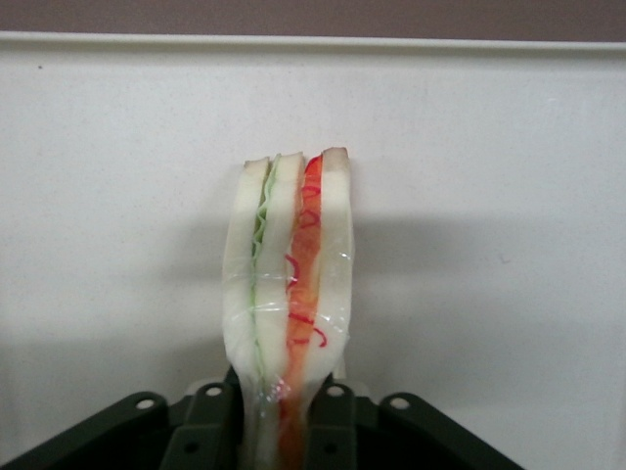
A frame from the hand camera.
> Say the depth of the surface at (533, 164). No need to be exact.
Approximately 0.20 m.
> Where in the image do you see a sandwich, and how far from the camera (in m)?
(289, 294), 0.12 m
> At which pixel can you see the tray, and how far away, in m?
(489, 195), 0.20 m
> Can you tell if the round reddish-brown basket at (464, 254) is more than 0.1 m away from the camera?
I can't tell, because I don't see any round reddish-brown basket.
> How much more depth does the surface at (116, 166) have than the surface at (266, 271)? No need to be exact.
The surface at (116, 166) sits 0.05 m further back.
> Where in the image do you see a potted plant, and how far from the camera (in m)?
I can't spot any potted plant.
